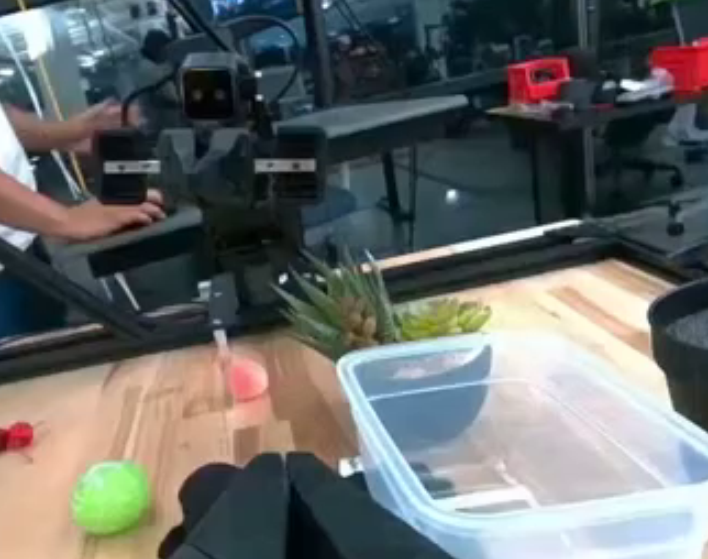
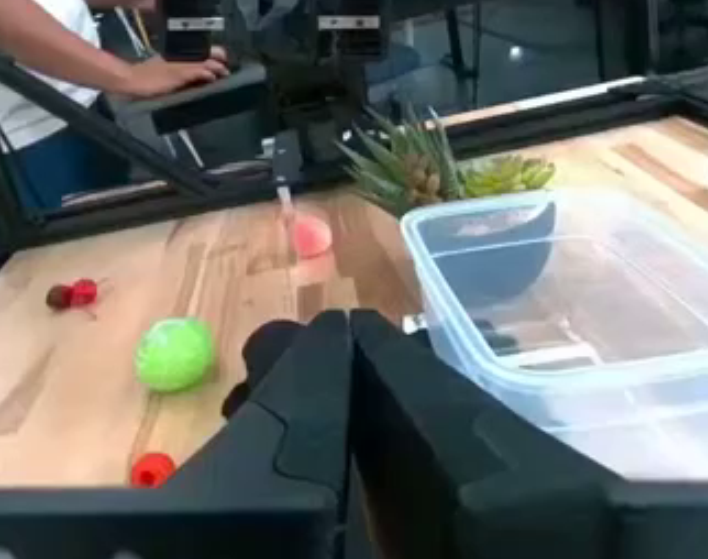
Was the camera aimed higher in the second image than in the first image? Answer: No.
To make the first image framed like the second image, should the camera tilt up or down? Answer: Down.
